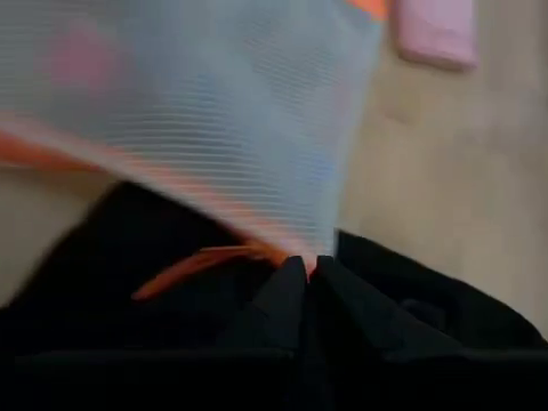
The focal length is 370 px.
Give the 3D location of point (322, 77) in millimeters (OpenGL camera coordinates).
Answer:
(35, 92, -264)

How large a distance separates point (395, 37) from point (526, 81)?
0.138m

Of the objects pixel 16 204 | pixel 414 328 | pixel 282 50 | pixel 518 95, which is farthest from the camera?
pixel 518 95

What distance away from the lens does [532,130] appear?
0.323m

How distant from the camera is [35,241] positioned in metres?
0.194

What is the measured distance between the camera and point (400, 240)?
263mm

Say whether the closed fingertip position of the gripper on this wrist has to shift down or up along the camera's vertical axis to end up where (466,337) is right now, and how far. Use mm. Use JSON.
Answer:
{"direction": "down", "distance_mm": 66}

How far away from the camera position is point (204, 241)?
193 millimetres

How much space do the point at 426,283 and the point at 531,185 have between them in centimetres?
15.2

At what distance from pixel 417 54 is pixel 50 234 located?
0.287 meters

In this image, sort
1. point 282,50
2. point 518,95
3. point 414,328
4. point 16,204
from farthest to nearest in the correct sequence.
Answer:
point 518,95, point 282,50, point 16,204, point 414,328

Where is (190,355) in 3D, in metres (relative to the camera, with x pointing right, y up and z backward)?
(-0.008, -0.014, -0.035)

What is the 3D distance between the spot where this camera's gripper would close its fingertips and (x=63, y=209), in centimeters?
15.7

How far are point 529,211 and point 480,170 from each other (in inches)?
2.26

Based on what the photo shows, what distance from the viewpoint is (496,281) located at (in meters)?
0.282

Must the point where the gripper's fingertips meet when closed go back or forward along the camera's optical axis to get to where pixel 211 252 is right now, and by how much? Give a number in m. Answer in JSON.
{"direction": "forward", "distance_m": 0.085}

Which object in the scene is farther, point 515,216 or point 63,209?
point 515,216

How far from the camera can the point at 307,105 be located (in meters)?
0.253

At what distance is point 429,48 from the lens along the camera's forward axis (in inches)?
11.54

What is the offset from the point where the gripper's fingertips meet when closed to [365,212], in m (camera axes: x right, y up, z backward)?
(0.054, 0.014, -0.149)

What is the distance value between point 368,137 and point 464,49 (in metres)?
0.122

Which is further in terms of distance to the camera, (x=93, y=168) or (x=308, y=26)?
(x=308, y=26)

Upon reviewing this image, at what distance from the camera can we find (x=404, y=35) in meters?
0.292

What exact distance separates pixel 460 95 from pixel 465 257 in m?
0.133

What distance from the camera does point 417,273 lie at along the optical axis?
244 millimetres

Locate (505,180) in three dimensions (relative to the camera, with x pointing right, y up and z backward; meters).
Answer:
(0.191, 0.020, -0.303)

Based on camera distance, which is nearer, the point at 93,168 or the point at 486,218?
the point at 93,168
